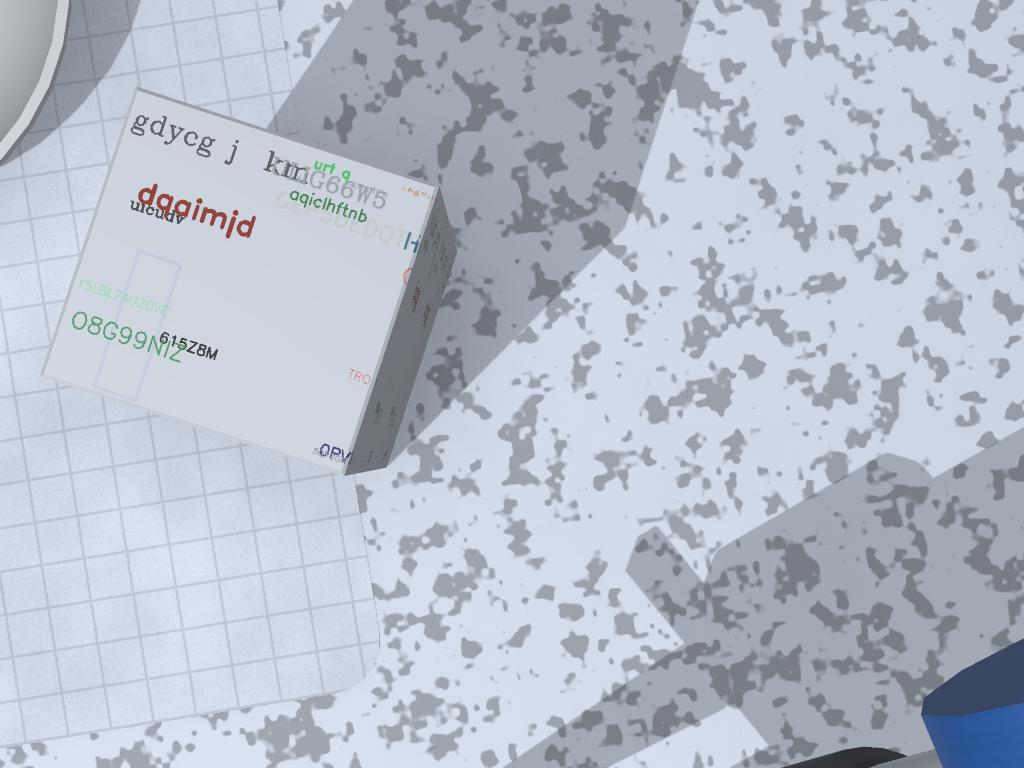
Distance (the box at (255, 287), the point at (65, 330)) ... 0.04 metres.
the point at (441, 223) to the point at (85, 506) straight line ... 0.18 metres.
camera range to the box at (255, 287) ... 0.53 metres.
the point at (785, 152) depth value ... 0.71 metres.
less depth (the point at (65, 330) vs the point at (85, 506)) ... The point at (65, 330).
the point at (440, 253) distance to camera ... 0.62 metres.
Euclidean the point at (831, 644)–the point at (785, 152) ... 0.14 metres.
